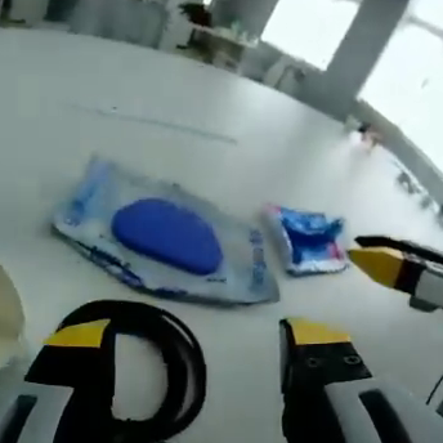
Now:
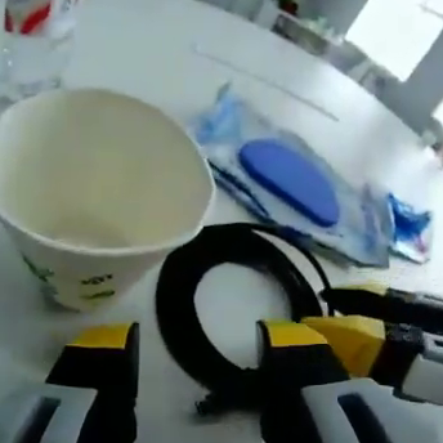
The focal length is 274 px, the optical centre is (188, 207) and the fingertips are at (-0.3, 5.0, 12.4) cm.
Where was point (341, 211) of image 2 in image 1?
[225, 252]
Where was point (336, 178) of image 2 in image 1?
[221, 216]
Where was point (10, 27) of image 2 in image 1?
out of view
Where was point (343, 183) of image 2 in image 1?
[229, 219]
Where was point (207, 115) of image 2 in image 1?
[76, 192]
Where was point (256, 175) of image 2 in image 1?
[128, 242]
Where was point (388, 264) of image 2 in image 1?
[279, 297]
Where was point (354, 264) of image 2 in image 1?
[241, 305]
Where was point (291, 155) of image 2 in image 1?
[166, 208]
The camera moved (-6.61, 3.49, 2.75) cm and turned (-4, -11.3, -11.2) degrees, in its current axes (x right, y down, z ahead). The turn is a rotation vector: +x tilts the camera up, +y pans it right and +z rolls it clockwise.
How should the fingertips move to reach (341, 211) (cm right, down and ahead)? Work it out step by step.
In image 1: (225, 252)
Lens distortion: too large to triangulate
Depth ≈ 23.7 cm
Right of the camera ≈ 14.9 cm
Down from the camera ≈ 0.4 cm
Offset = (right, down, depth) − fingertips = (14.9, 0.4, 23.7) − (-0.3, 5.0, 12.4) = (15.2, -4.6, 11.3) cm
Between the fingers? no
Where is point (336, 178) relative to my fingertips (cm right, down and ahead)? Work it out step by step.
In image 1: (221, 216)
Lens distortion: too large to triangulate
Depth ≈ 26.3 cm
Right of the camera ≈ 15.9 cm
Down from the camera ≈ -3.1 cm
Offset = (right, down, depth) − fingertips = (15.9, -3.1, 26.3) − (-0.3, 5.0, 12.4) = (16.2, -8.1, 13.9) cm
Between the fingers? no
